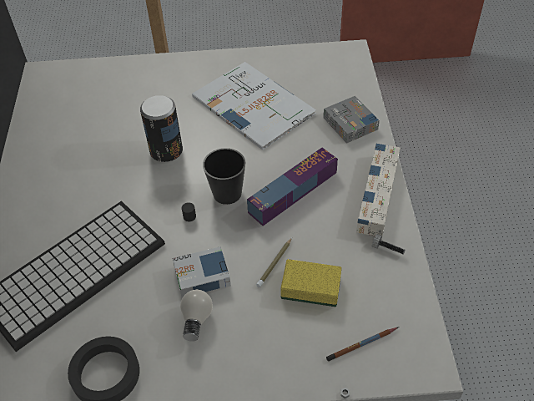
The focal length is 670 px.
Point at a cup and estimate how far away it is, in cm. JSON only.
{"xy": [225, 168], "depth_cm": 125.8}
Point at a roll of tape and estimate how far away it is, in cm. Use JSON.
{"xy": [93, 351], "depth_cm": 104.8}
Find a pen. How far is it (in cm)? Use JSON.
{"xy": [360, 344], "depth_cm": 105.1}
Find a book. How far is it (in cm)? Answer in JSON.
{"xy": [254, 104], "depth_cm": 141.2}
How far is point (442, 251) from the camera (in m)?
1.927
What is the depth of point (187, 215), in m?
1.212
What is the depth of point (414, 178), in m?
2.109
